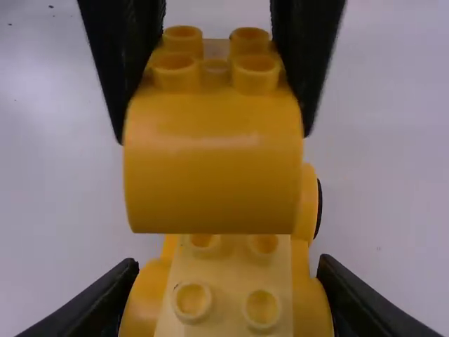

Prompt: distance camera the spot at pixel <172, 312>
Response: 63 mm, roughly.

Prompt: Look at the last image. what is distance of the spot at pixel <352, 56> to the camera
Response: It's 220 mm away.

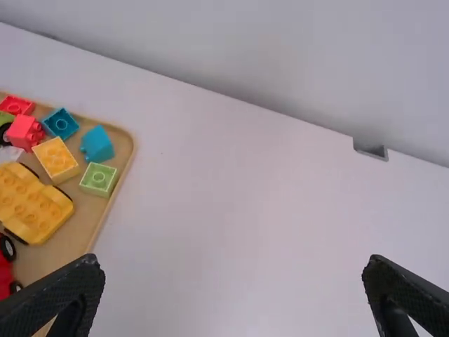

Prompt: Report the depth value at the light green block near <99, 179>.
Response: It's 324 mm away.

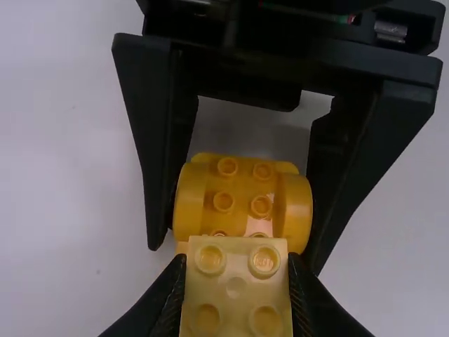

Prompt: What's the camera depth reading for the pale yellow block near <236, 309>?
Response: Close to 86 mm.

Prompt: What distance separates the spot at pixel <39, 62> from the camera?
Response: 162 mm or so.

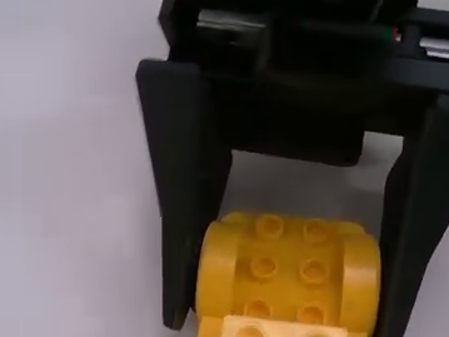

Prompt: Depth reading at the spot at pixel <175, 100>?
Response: 142 mm, roughly.

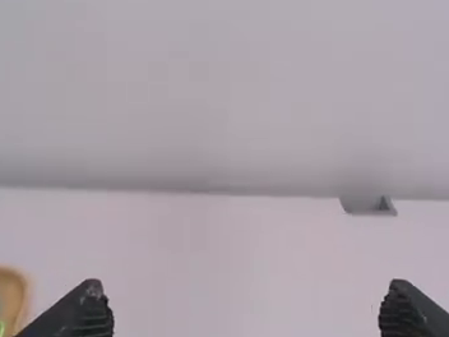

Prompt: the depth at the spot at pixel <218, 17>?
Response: Approximately 500 mm.

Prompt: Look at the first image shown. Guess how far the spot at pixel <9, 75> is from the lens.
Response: It's roughly 202 mm from the lens.

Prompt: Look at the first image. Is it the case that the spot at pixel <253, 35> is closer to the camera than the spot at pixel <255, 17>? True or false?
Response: True.

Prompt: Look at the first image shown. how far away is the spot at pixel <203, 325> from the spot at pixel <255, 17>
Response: Straight line: 280 mm.

